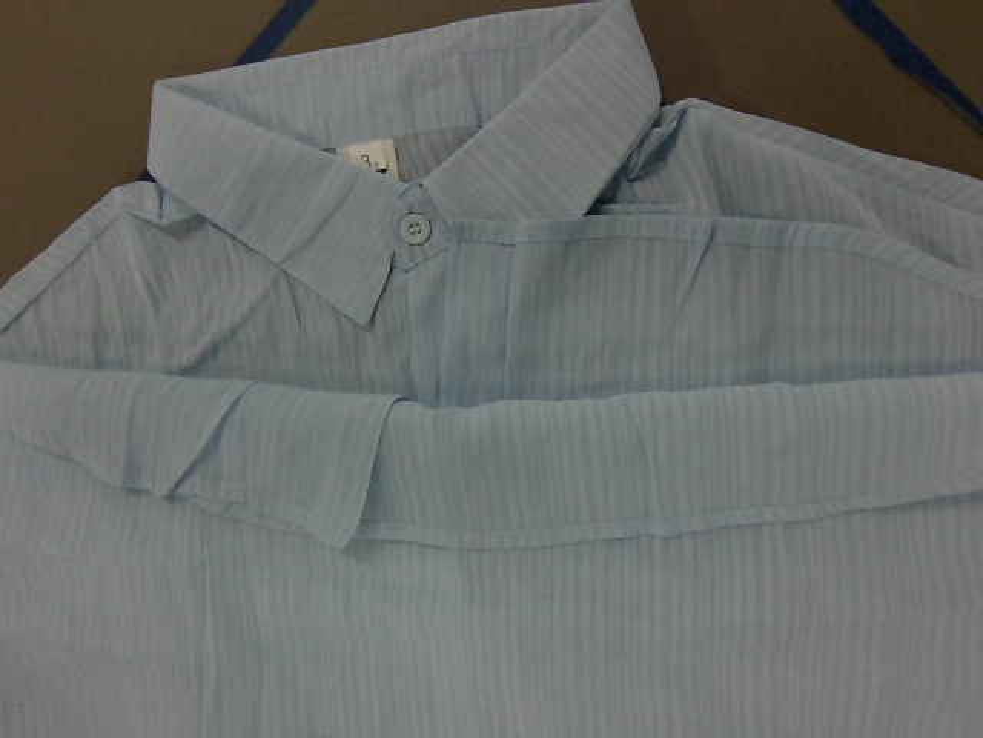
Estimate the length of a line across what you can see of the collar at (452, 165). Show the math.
True size: about 19.2 cm
Edge pixels: (205, 215), (648, 127)
Size in pixels = sqrt((648 - 205)^2 + (215 - 127)^2) = 452 px
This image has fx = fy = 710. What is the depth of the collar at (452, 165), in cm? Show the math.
Distance from the camera = focal length * true size / size in pixels = 710 * 19.2 / 452 = 30.2 cm
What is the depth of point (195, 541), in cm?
32.7
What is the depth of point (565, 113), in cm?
28.4
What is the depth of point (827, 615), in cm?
28.4
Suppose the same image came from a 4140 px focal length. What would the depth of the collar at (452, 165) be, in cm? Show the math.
Distance from the camera = focal length * true size / size in pixels = 4140 * 19.2 / 452 = 175.9 cm
